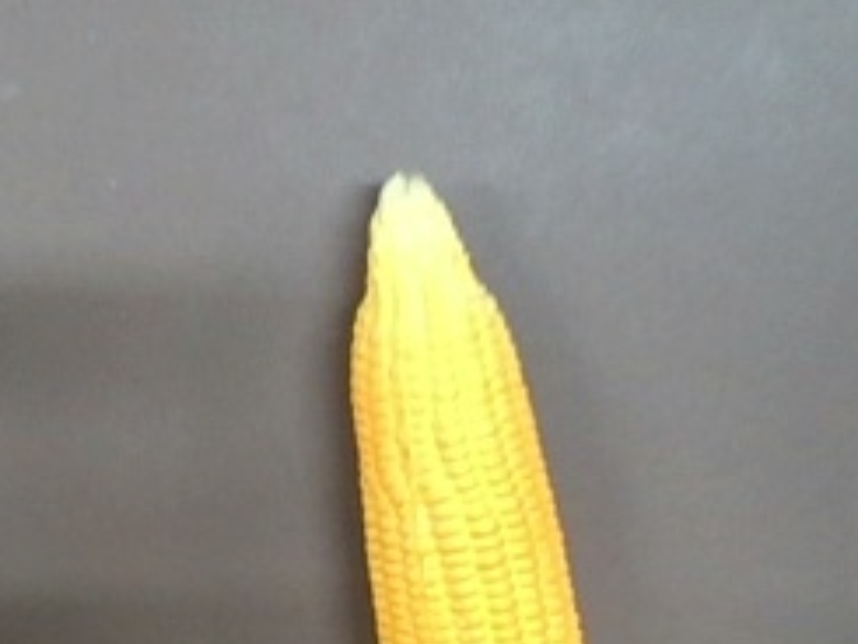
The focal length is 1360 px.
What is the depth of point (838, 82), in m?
0.333
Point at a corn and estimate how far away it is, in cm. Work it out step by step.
Position in the image: (481, 589)
Endpoints: (371, 595), (568, 562)
Size in pixels = √((568 - 371)² + (595 - 562)²) = 200 px
True size ≈ 4.8 cm
Depth = focal length × true size / size in pixels = 1360 × 4.8 / 200 = 32.6 cm
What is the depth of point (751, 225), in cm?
34.0
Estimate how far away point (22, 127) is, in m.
0.341
